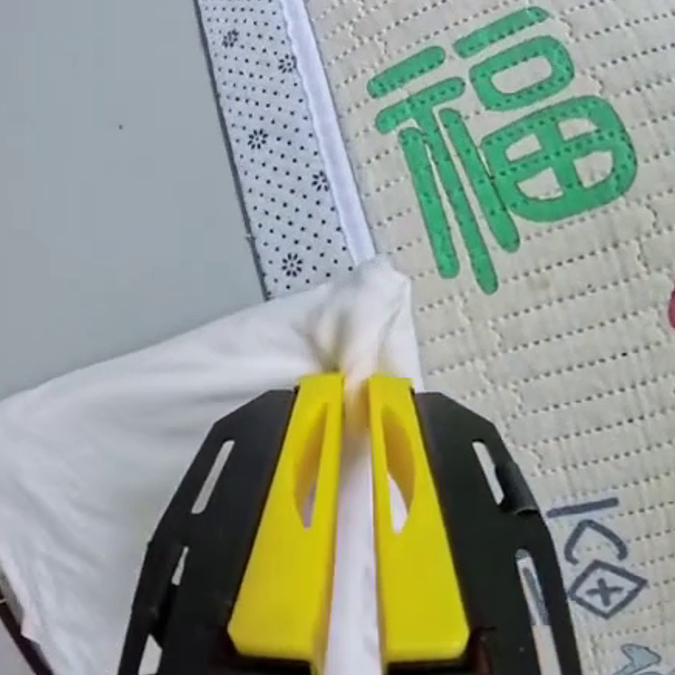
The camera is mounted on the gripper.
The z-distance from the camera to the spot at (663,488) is thirteen centimetres.
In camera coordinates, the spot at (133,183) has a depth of twenty-one centimetres.
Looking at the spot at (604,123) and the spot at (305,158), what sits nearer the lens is the spot at (604,123).
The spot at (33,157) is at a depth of twenty-five centimetres.
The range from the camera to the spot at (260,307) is eighteen centimetres.
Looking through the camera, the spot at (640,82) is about twelve centimetres away.
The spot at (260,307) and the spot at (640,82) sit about seventeen centimetres from each other.
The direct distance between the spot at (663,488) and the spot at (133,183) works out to twenty-eight centimetres.
